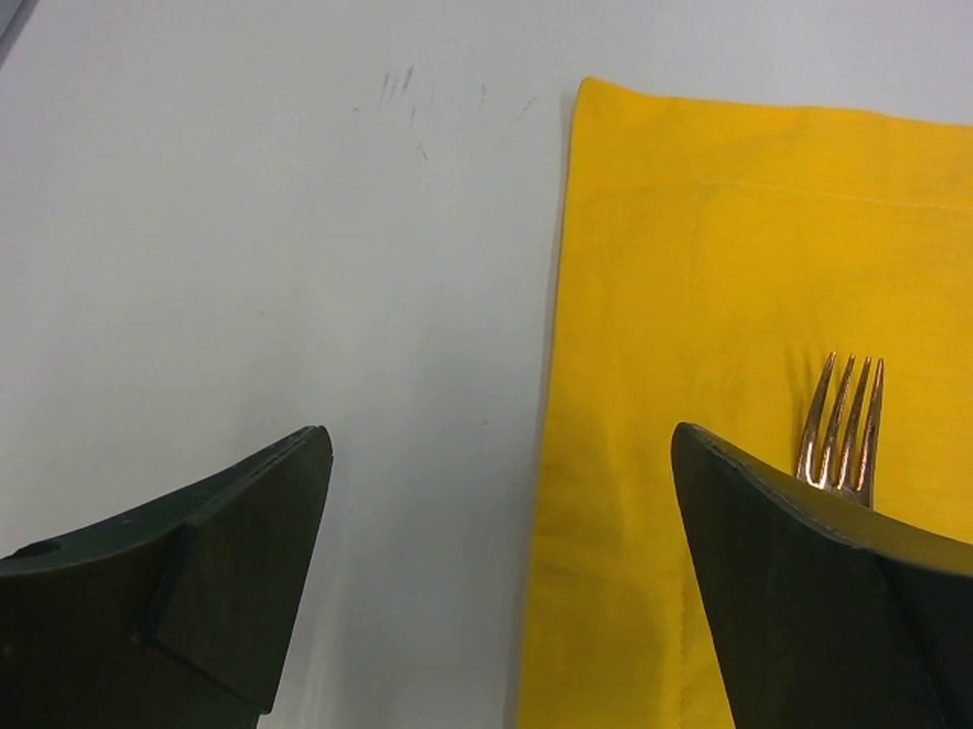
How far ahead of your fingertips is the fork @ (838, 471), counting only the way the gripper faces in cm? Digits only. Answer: 1
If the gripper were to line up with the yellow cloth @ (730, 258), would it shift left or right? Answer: right
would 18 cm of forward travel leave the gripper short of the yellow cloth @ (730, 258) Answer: No
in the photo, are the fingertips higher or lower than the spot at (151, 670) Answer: Higher
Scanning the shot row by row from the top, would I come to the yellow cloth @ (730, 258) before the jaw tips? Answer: Yes
